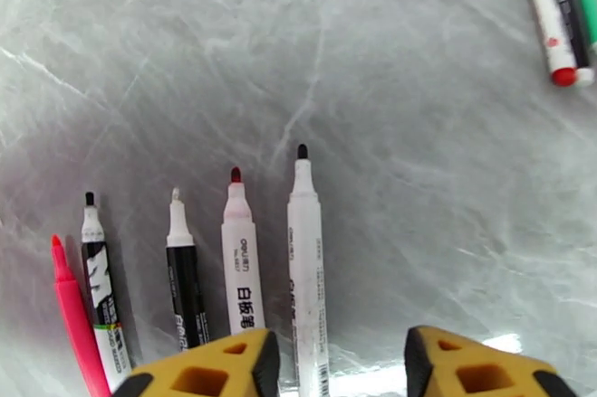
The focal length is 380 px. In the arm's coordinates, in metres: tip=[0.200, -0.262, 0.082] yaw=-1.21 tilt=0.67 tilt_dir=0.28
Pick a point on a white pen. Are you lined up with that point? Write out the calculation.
White pen: at (307, 261)
Going straight down, the gripper lands at: (336, 294)
Error right in the image ≈ -0.014 m
Error up in the image ≈ 0.017 m
Image right, in the arm's axes = (cos(yaw), sin(yaw)) = (cos(-1.21), sin(-1.21)) = (0.353, -0.936)
Image up, in the arm's axes = (-sin(yaw), cos(yaw)) = (0.936, 0.353)
Move = error right × image right + error up × image up = -0.014 × (0.353, -0.936) + 0.017 × (0.936, 0.353) = (0.011, 0.019) m
New position = tip + move = (0.200, -0.262) + (0.011, 0.019) = (0.211, -0.243) m
Length of the move = √(0.011² + 0.019²) = 0.022 m
Lined up (within 0.02 m)? 0.022 ≥ 0.02, so no
